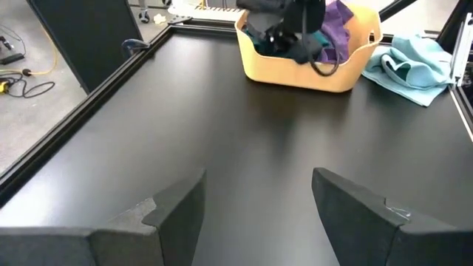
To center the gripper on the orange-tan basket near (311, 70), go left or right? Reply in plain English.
Compared with the jaws, the orange-tan basket near (311, 70) is off to the right.
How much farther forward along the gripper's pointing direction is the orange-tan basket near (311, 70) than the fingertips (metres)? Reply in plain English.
Depth-wise, along the approach, the orange-tan basket near (311, 70) lies in front of the fingers by 0.395 metres.
